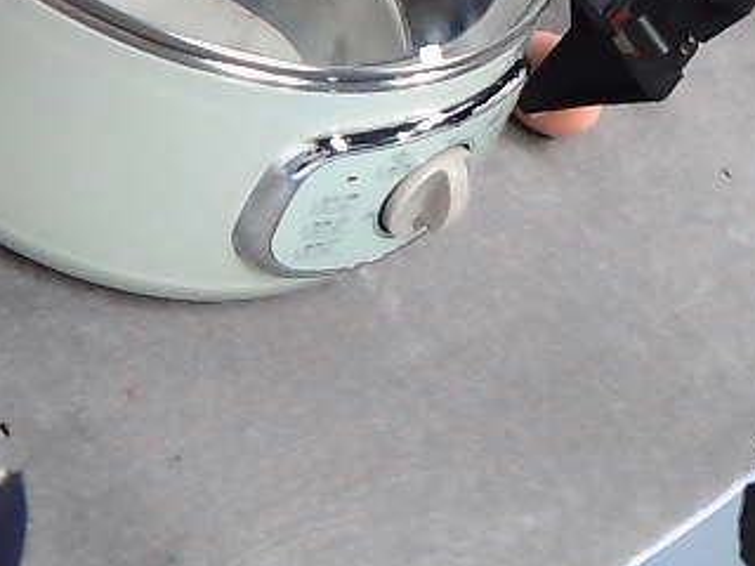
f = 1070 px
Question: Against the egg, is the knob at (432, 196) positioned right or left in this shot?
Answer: left

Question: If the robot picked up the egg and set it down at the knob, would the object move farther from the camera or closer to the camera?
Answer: closer

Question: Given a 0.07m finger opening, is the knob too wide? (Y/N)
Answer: N

